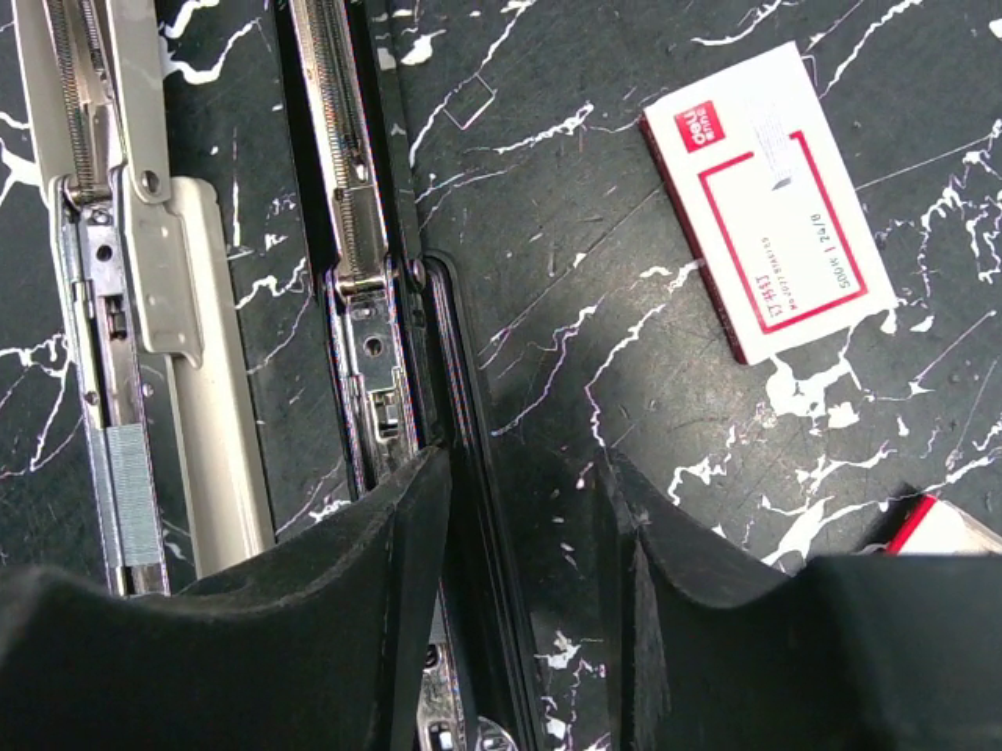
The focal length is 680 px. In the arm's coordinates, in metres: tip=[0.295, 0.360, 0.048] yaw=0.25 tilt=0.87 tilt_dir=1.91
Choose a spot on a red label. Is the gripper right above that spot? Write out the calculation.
Red label: pixel (695, 121)
Going straight down, the gripper lands at: (533, 447)
Offset right in the picture ≈ 0.041 m
Offset up in the picture ≈ 0.080 m
Picture right, in the arm's axes = (cos(yaw), sin(yaw)) = (cos(0.25), sin(0.25)) = (0.969, 0.247)
Picture up, in the arm's axes = (-sin(yaw), cos(yaw)) = (-0.247, 0.969)
Move = offset right × picture right + offset up × picture up = 0.041 × (0.969, 0.247) + 0.080 × (-0.247, 0.969) = (0.020, 0.088) m
Target = tip + move = (0.295, 0.360) + (0.020, 0.088) = (0.315, 0.448) m
Distance to move = √(0.020² + 0.088²) = 0.090 m
Lined up (within 0.02 m)? 0.090 ≥ 0.02, so no
